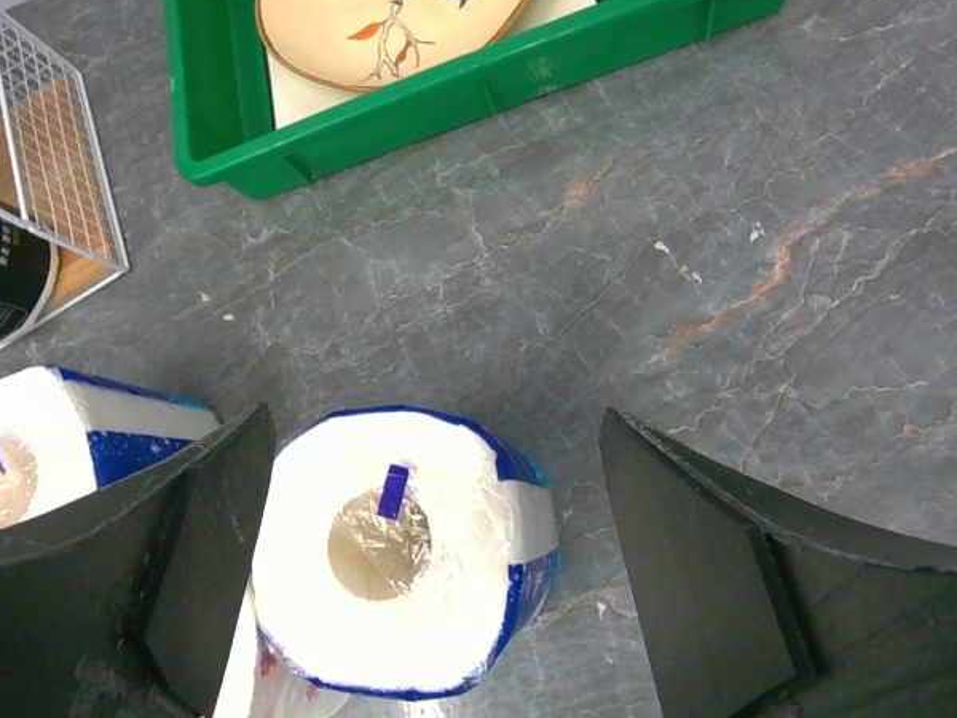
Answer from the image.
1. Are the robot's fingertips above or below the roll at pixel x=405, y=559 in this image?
The robot's fingertips appear above the roll at pixel x=405, y=559 in the image.
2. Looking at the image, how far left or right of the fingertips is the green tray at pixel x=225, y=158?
The side-to-side move that centers the gripper on the green tray at pixel x=225, y=158 is 0.121 meters to the left.
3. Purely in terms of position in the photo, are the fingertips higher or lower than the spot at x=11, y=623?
In the photo, the fingertips appear higher than the spot at x=11, y=623.
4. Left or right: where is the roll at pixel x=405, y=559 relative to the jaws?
To line up with the roll at pixel x=405, y=559, the gripper must shift left.
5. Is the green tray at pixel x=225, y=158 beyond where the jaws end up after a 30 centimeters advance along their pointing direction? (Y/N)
N.
